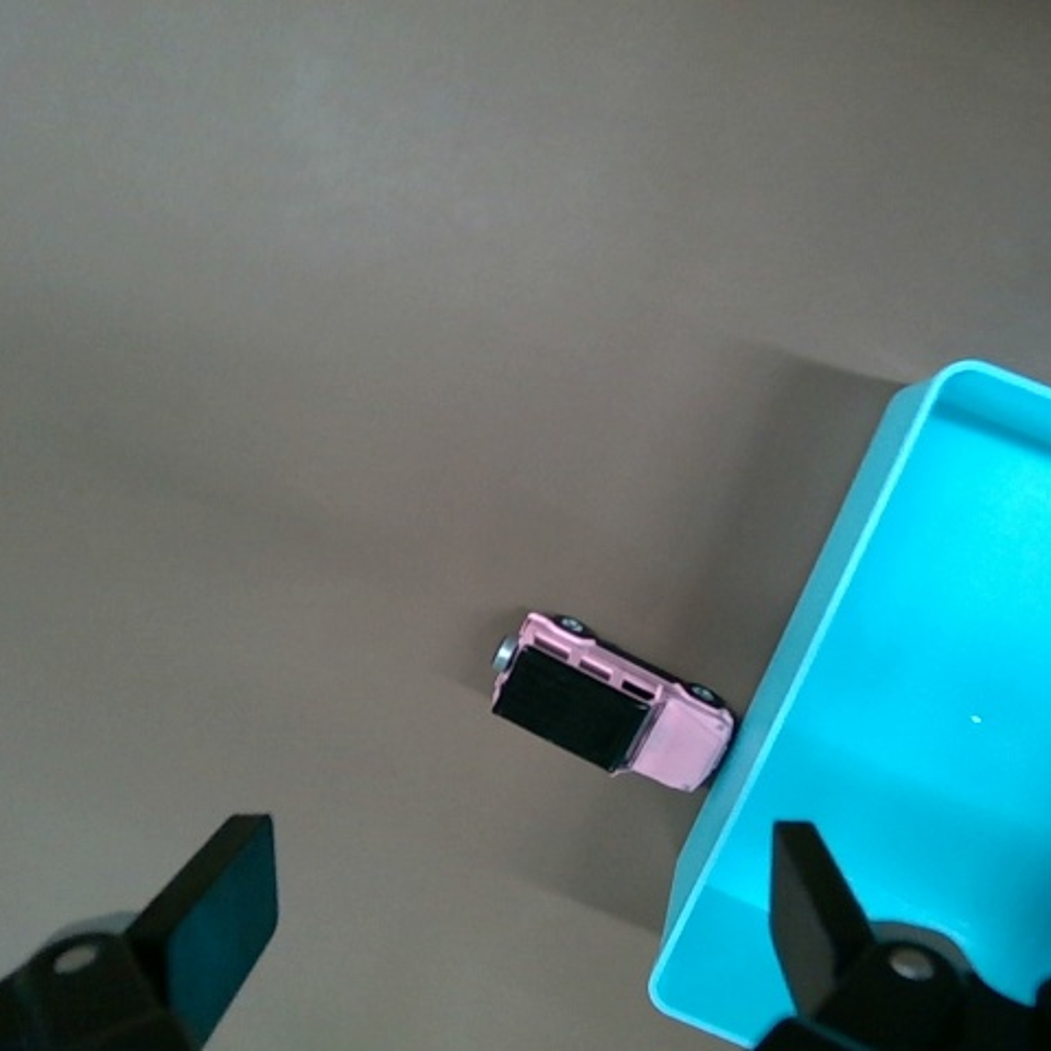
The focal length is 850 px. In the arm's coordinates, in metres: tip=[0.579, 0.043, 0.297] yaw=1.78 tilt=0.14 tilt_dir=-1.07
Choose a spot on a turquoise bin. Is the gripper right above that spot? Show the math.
Turquoise bin: at (1014, 706)
Spot straight below the gripper: (632, 553)
Offset right in the image: about 0.203 m
Offset up in the image: about -0.080 m
Image right, in the arm's axes = (cos(yaw), sin(yaw)) = (cos(1.78), sin(1.78)) = (-0.208, 0.978)
Image up, in the arm's axes = (-sin(yaw), cos(yaw)) = (-0.978, -0.208)
Move = offset right * image right + offset up * image up = 0.203 * (-0.208, 0.978) + (-0.080) * (-0.978, -0.208) = (0.036, 0.215) m
Goal = tip + move = (0.579, 0.043) + (0.036, 0.215) = (0.615, 0.258) m
Distance to move = sqrt(0.036^2 + 0.215^2) = 0.218 m
Lined up (within 0.02 m)? 0.218 >= 0.02, so no
